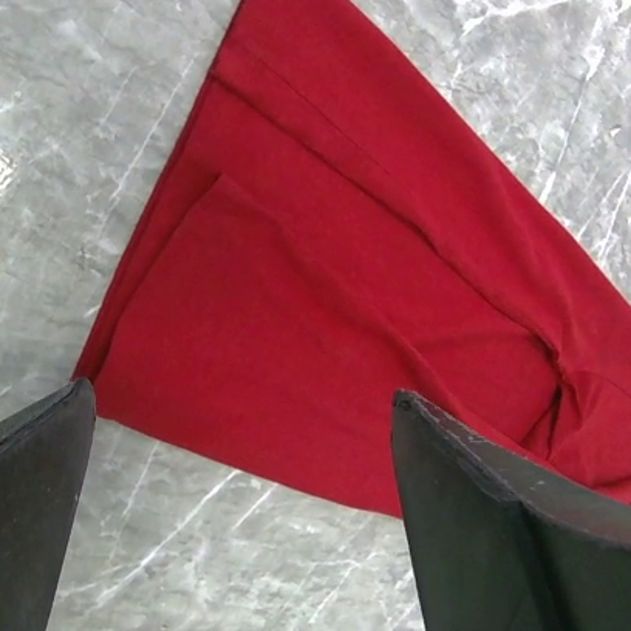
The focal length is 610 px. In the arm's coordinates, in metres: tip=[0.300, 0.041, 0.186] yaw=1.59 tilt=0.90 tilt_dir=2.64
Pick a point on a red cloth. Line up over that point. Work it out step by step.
Red cloth: at (334, 251)
Spot straight below the gripper: (64, 321)
Offset right in the picture ≈ 0.162 m
Offset up in the picture ≈ 0.035 m
Picture right, in the arm's axes = (cos(yaw), sin(yaw)) = (cos(1.59), sin(1.59)) = (-0.019, 1.000)
Picture up, in the arm's axes = (-sin(yaw), cos(yaw)) = (-1.000, -0.019)
Move = offset right * picture right + offset up * picture up = 0.162 * (-0.019, 1.000) + 0.035 * (-1.000, -0.019) = (-0.038, 0.161) m
Target = tip + move = (0.300, 0.041) + (-0.038, 0.161) = (0.262, 0.202) m
Distance to move = sqrt((-0.038)^2 + 0.161^2) = 0.165 m
Lined up before moving (within 0.02 m)? 0.165 >= 0.02, so no
